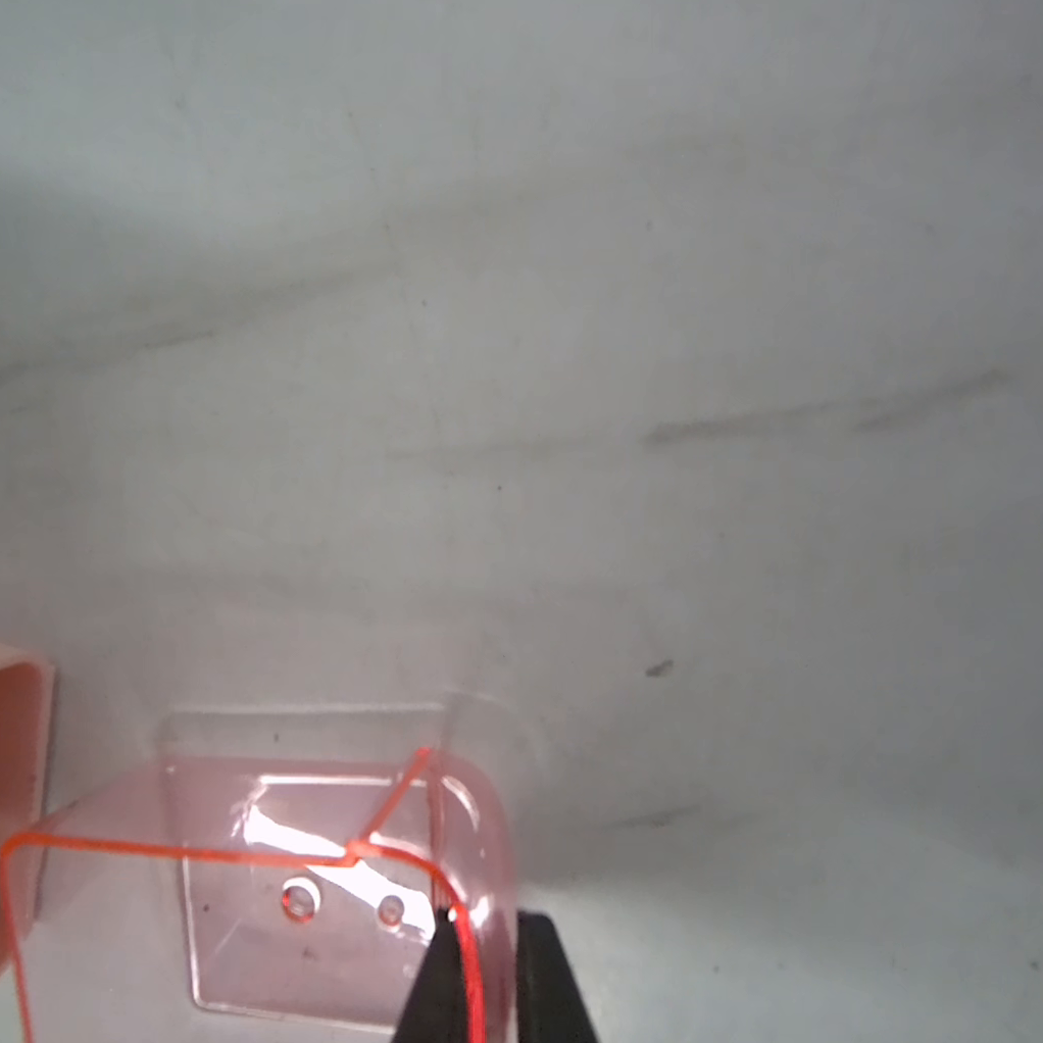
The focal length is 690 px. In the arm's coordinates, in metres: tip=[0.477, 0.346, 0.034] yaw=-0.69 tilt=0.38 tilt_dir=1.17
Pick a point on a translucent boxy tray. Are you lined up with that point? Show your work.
Translucent boxy tray: pixel (228, 901)
Spot straight below the gripper: (506, 909)
Offset right in the picture ≈ -0.046 m
Offset up in the picture ≈ -0.003 m
Picture right, in the arm's axes = (cos(yaw), sin(yaw)) = (cos(-0.69), sin(-0.69)) = (0.771, -0.637)
Picture up, in the arm's axes = (-sin(yaw), cos(yaw)) = (0.637, 0.771)
Move = offset right × picture right + offset up × picture up = -0.046 × (0.771, -0.637) + (-0.003) × (0.637, 0.771) = (-0.037, 0.027) m
New position = tip + move = (0.477, 0.346) + (-0.037, 0.027) = (0.440, 0.373) m
Distance to move = √((-0.037)² + 0.027²) = 0.046 m
Lined up (within 0.02 m)? 0.046 ≥ 0.02, so no
